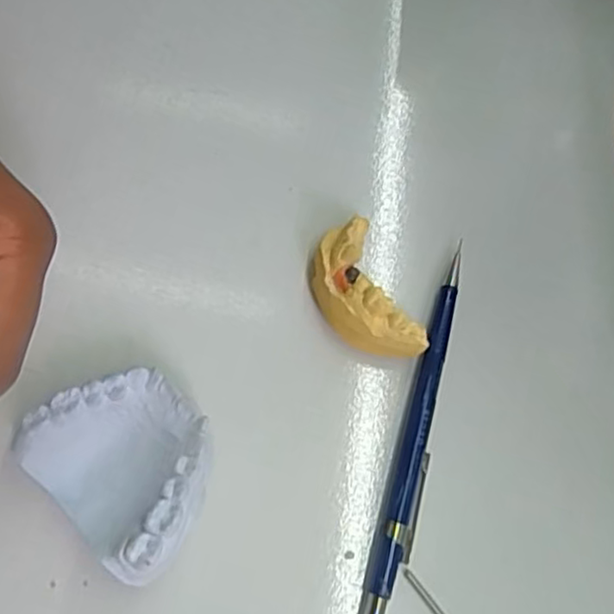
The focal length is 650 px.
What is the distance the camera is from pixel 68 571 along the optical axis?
219mm

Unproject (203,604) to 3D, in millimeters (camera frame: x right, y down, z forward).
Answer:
(-33, 94, 223)

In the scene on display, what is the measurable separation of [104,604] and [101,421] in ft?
0.184

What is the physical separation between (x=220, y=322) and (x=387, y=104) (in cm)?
24.1

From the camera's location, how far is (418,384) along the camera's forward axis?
24.9 centimetres

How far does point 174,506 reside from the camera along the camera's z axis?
20.9 cm

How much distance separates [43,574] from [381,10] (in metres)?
0.336

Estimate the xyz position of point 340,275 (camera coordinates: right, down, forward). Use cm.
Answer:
(1.2, -1.3, 24.4)

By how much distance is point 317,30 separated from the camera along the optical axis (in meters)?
0.407

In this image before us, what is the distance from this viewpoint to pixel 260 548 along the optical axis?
23.1 cm

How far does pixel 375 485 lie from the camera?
0.789ft

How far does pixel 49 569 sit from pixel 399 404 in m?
0.129

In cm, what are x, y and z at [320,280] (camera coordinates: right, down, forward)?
(0.5, -1.1, 24.8)

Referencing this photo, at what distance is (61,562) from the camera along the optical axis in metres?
0.219

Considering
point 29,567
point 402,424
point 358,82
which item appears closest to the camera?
point 29,567

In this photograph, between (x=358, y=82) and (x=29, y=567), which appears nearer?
(x=29, y=567)

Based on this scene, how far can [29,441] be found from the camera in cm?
21.3

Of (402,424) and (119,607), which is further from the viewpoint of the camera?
(402,424)

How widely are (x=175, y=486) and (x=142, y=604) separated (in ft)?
0.136

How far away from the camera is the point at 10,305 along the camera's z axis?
0.160 m

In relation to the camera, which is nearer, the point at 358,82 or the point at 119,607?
the point at 119,607

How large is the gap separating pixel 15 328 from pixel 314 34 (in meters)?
0.321

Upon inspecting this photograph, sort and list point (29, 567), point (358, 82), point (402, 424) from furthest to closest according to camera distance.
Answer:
point (358, 82), point (402, 424), point (29, 567)
